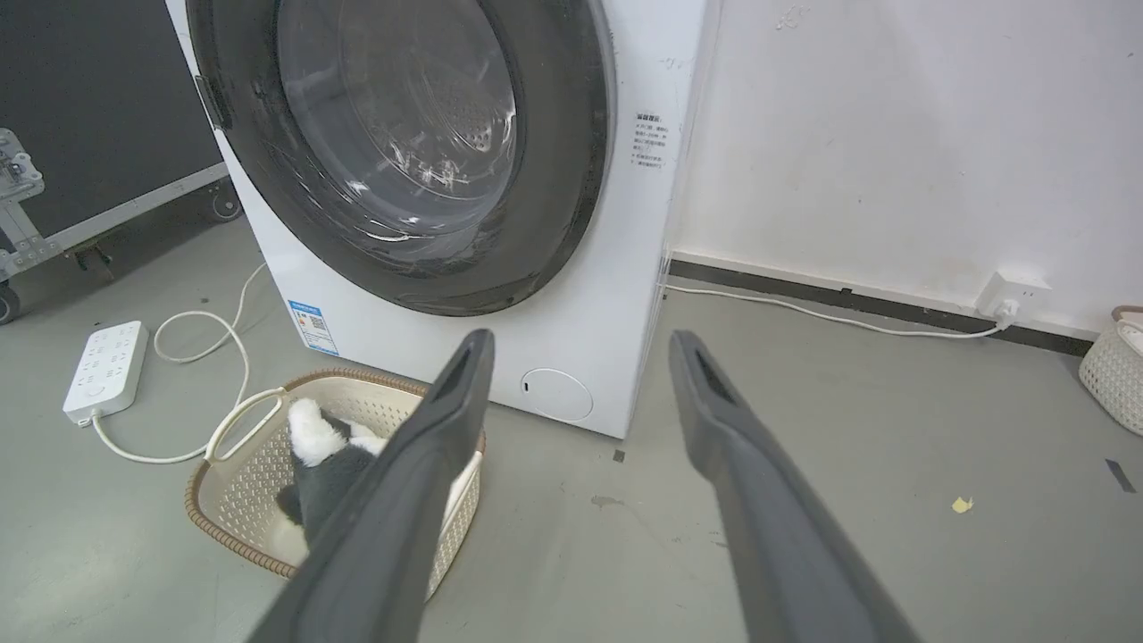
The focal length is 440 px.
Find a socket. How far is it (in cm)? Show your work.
Location: (1013, 287)
Edge pixels: (983, 290), (1043, 304)
Size in pixels = sqrt((1043 - 983)^2 + (304 - 290)^2) = 62 px
Actual size ≈ 11.1 cm
Depth = focal length * actual size / size in pixels = 440 * 11.1 / 62 = 78.8 cm
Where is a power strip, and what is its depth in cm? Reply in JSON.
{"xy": [104, 382], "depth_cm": 72.9}
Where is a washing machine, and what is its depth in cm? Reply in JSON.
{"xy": [450, 132], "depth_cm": 51.4}
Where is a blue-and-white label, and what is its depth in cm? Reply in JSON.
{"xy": [307, 313], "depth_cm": 74.0}
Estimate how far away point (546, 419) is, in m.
0.735
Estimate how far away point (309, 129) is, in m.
0.535
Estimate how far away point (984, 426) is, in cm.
73.6
